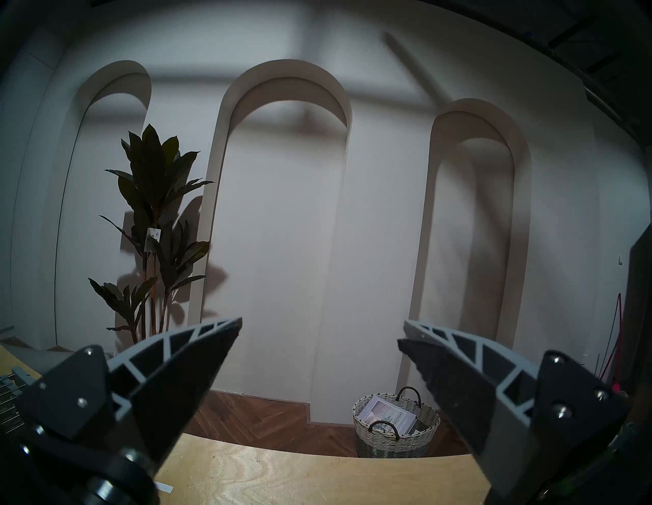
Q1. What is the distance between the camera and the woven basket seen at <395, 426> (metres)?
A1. 0.99

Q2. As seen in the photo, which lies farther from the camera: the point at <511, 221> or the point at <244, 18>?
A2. point at <511, 221>

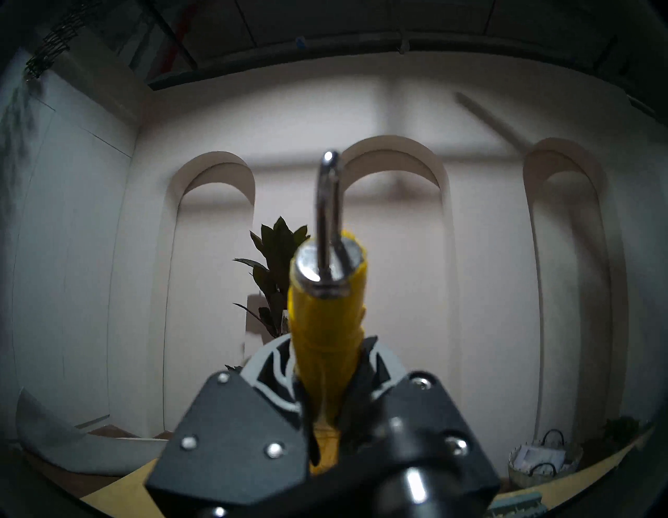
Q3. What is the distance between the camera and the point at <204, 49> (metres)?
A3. 3.00

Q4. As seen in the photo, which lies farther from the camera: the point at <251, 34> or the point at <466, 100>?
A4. point at <251, 34>

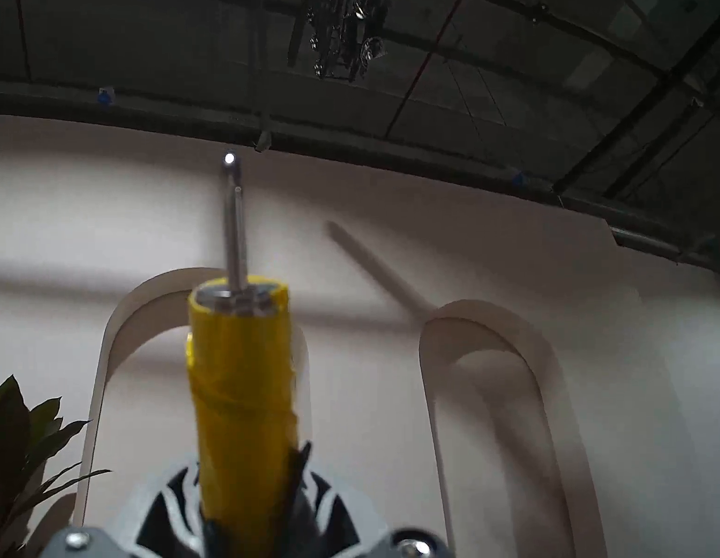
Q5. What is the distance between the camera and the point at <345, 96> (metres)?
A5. 4.11

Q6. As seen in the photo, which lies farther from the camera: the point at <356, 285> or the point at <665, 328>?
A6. point at <665, 328>

